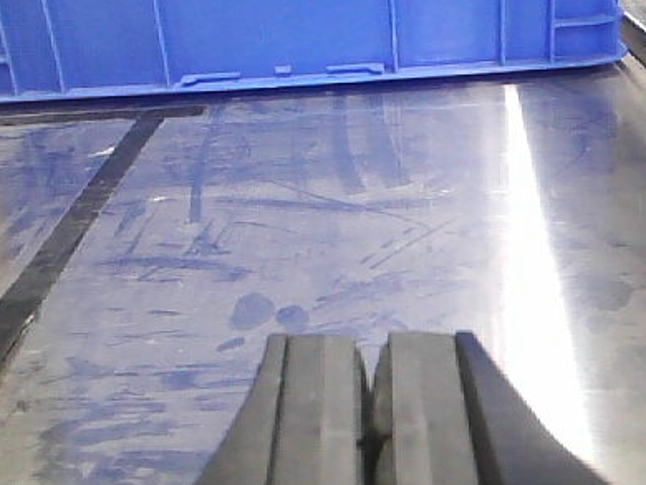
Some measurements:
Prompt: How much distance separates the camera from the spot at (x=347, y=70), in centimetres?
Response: 48.3 cm

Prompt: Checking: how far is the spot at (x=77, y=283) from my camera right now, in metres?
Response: 0.323 m

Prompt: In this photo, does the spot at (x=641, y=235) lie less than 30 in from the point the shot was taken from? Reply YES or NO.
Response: YES

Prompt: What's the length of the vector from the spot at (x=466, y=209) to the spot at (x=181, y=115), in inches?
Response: 8.0 in

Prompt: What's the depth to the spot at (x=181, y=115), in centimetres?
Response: 47.2 cm

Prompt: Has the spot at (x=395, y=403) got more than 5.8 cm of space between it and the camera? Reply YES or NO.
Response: YES

